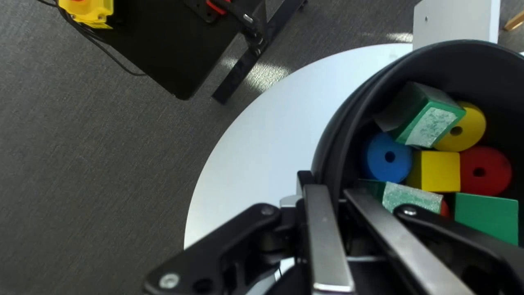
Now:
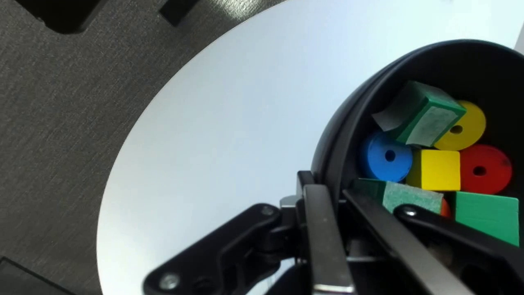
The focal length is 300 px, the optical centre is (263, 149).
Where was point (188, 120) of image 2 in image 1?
[242, 148]
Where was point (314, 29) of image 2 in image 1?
[314, 85]
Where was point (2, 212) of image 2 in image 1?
[89, 268]
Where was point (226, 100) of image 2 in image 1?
[266, 132]
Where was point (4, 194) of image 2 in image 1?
[92, 251]
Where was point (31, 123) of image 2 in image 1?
[117, 190]
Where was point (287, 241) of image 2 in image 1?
on the gripper
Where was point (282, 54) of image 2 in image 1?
[297, 101]
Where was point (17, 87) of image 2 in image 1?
[109, 163]
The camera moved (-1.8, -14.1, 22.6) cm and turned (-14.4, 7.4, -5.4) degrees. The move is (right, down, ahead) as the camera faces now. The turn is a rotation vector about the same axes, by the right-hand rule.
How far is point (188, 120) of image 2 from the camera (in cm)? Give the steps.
Match in image 1: (242, 148)
Lens distortion: small
Without the rotation = (242, 148) rotated by (14.4, -7.4, 5.4) degrees = (205, 66)
Shift in y = 66 − 120 = -54 px
Pixels from centre = 66 − 149 = -83 px
Depth = (focal length × move down − pixels from centre × move ahead) ÷ shift = (300 × (-14.1) − (-83) × 22.6) ÷ (-54) = (-4230 − (-1875.8)) ÷ (-54) = -2354.2 ÷ (-54) = 43.6 cm
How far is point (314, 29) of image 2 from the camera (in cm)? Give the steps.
Match in image 1: (314, 85)
Lens distortion: small
Without the rotation = (314, 85) rotated by (14.4, -7.4, 5.4) degrees = (287, 5)
Shift in x = 287 − 314 = -27 px
Pixels from centre = 287 − 263 = 24 px
Depth = (focal length × move right − pixels from centre × move ahead) ÷ shift = (300 × (-1.8) − 24 × 22.6) ÷ (-27) = (-540 − 542.4) ÷ (-27) = -1082.4 ÷ (-27) = 40.1 cm
